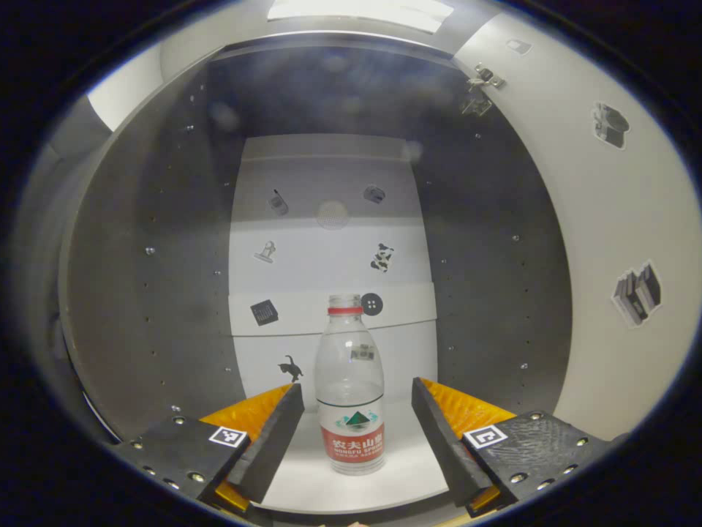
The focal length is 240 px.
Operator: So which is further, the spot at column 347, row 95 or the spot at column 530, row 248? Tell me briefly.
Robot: Looks like the spot at column 347, row 95.
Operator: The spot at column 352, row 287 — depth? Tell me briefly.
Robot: Depth: 35.7 cm.
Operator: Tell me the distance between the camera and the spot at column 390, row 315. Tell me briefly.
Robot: Maybe 35.4 cm.
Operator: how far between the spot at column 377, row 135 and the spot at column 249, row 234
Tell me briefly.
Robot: Roughly 34.9 cm in a straight line.
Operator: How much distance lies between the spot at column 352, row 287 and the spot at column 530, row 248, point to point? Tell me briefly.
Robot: About 25.5 cm apart.
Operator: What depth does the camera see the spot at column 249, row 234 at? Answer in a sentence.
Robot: The camera is 35.2 cm from the spot at column 249, row 234.
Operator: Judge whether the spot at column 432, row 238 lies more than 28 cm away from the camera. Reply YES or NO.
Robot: YES
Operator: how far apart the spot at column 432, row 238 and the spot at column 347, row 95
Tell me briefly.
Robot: Roughly 31.1 cm.
